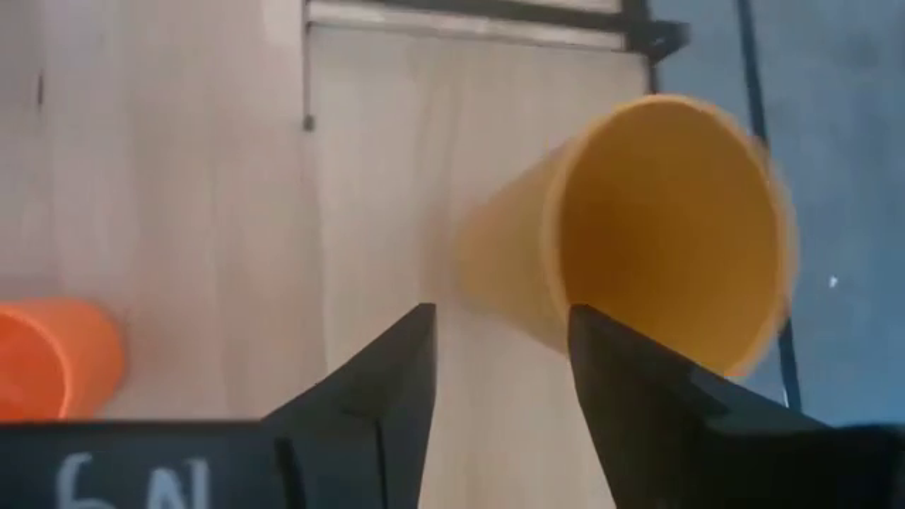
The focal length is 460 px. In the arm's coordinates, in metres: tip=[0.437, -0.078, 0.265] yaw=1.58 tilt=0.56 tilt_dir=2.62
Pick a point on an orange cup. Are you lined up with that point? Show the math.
Orange cup: pixel (61, 345)
Where the gripper would land: (361, 313)
Offset right in the image ≈ -0.166 m
Offset up in the image ≈ -0.015 m
Image right, in the arm's axes = (cos(yaw), sin(yaw)) = (cos(1.58), sin(1.58)) = (-0.009, 1.000)
Image up, in the arm's axes = (-sin(yaw), cos(yaw)) = (-1.000, -0.009)
Move = offset right · image right + offset up · image up = -0.166 · (-0.009, 1.000) + (-0.015) · (-1.000, -0.009) = (0.016, -0.166) m
New position = tip + move = (0.437, -0.078) + (0.016, -0.166) = (0.453, -0.244) m
Distance to move = √(0.016² + (-0.166)²) = 0.167 m
Lined up (within 0.02 m)? 0.167 ≥ 0.02, so no
